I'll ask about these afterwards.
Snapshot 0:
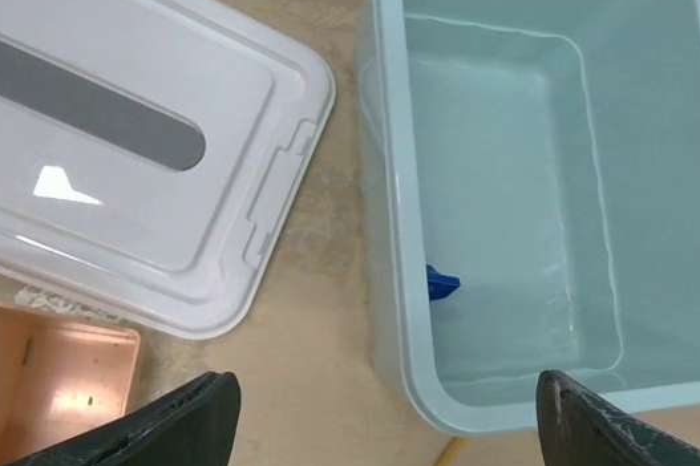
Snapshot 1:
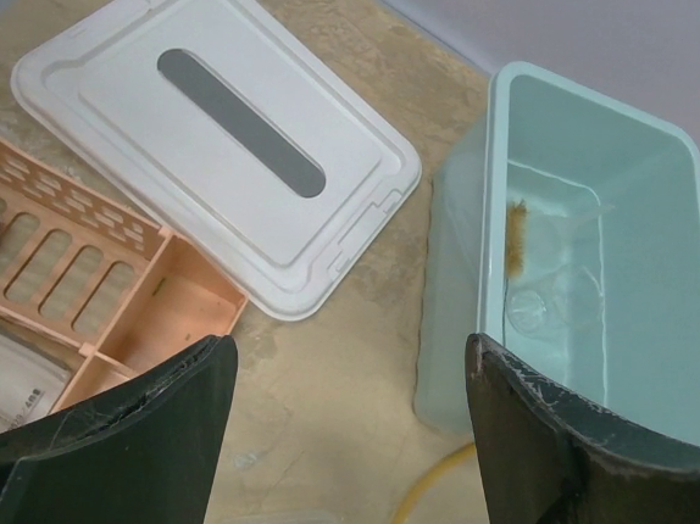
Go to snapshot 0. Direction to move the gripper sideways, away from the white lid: right.
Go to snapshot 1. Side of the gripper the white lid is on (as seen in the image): left
